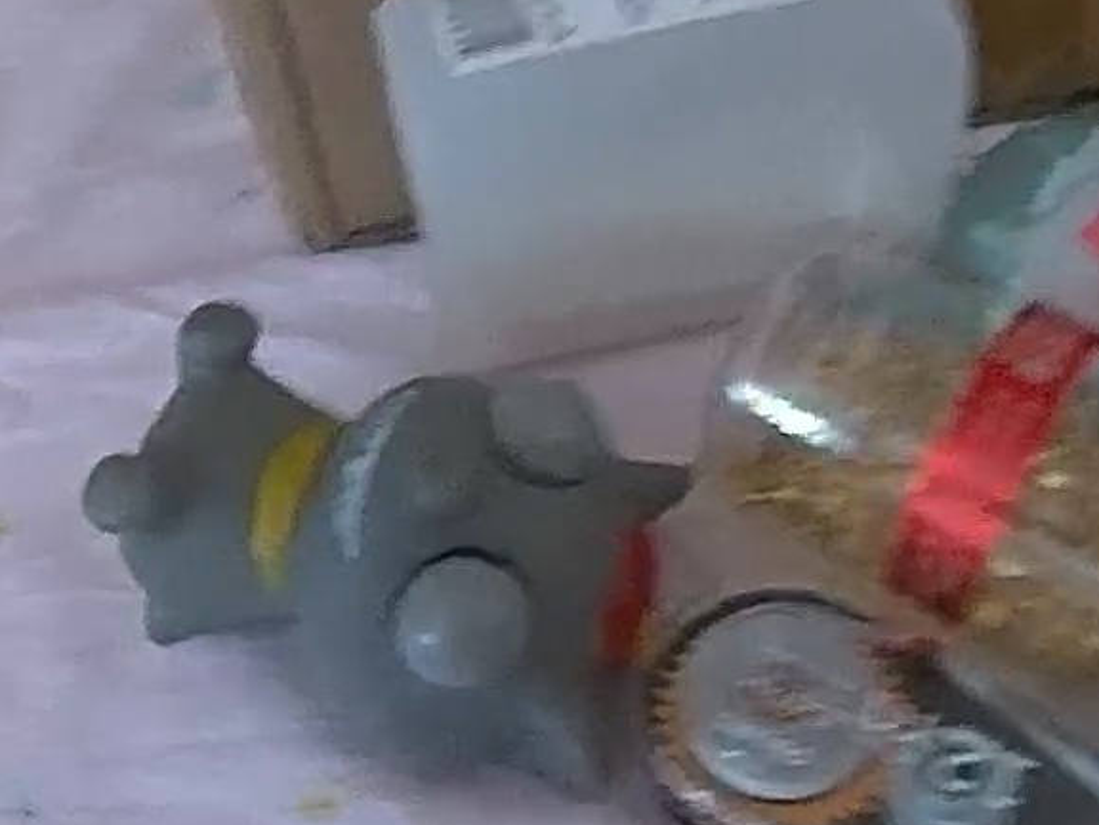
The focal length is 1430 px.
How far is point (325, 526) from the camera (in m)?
0.17
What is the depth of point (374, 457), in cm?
17.5
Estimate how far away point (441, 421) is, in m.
0.18
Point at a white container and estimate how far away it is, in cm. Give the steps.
Pixel: (676, 123)
Opposite edges: (406, 185), (975, 81)
Size in pixels = √((975 - 406)² + (185 - 81)²) = 578 px
Real size ≈ 8.4 cm
Depth = focal length · real size / size in pixels = 1430 · 8.4 / 578 = 20.8 cm
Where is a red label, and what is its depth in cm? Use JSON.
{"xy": [1000, 486], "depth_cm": 17.3}
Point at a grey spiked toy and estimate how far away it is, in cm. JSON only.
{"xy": [409, 562], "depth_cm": 17.2}
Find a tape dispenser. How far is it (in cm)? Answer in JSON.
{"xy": [886, 772], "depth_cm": 18.2}
